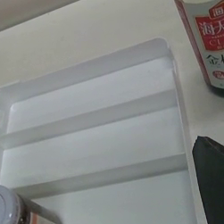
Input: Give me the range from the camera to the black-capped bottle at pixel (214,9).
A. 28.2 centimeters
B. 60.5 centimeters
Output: A.
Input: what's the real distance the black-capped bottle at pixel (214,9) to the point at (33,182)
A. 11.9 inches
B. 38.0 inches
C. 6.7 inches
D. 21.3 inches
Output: A.
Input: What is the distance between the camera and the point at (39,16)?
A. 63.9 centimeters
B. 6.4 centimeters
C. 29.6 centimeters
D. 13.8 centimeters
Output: A.
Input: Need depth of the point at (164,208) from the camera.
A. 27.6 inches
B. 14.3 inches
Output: B.
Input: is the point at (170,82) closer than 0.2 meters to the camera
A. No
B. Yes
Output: A.
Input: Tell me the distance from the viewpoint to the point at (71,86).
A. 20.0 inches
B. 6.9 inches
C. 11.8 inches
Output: A.
